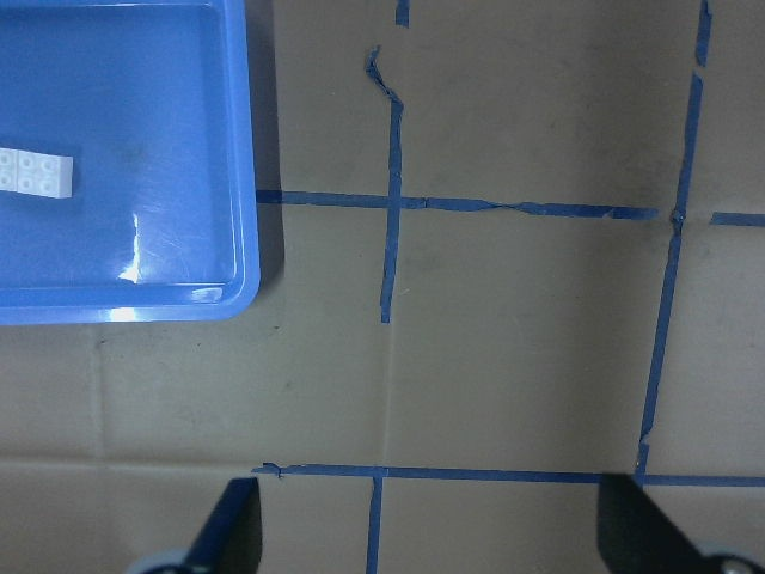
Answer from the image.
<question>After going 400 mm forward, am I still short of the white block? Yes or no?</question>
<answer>no</answer>
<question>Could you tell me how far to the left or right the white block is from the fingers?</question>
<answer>left 283 mm</answer>
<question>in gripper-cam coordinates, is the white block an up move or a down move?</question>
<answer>up</answer>
